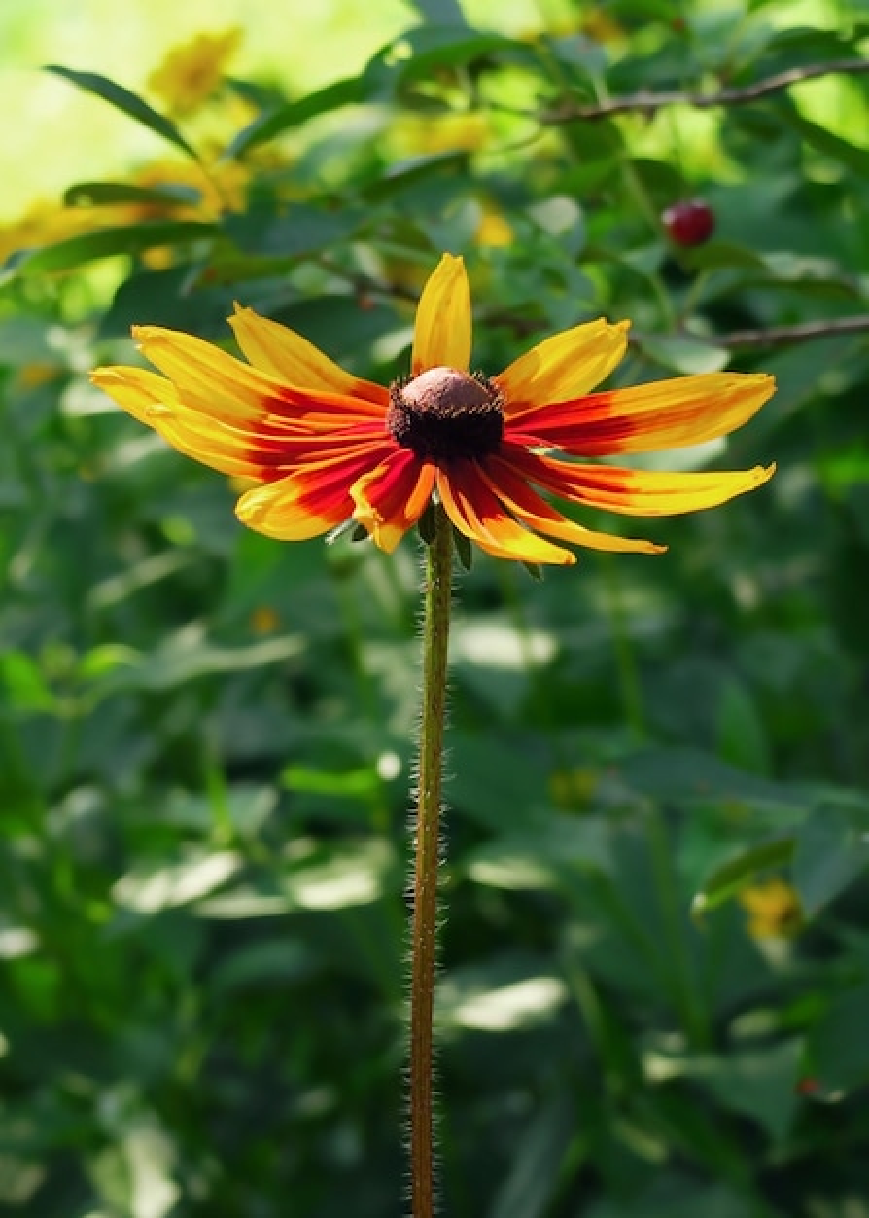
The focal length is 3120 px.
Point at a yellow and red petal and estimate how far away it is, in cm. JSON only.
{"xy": [636, 485], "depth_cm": 47.0}
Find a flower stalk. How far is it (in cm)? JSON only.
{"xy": [428, 860], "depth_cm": 45.2}
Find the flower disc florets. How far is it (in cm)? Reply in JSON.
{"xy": [446, 415], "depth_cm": 47.3}
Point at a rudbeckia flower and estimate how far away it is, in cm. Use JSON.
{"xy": [436, 430], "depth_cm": 47.4}
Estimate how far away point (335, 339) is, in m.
0.66
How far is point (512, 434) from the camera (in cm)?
49.2
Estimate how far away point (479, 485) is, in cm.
47.3
